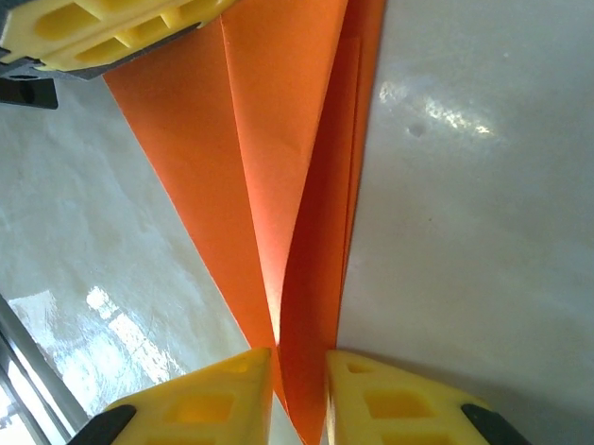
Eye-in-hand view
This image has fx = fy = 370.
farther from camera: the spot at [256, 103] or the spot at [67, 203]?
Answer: The spot at [67, 203].
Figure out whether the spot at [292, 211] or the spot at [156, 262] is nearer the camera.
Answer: The spot at [292, 211].
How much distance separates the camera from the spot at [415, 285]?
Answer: 7.8 cm.
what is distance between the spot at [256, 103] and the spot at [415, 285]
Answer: 5.5 cm.
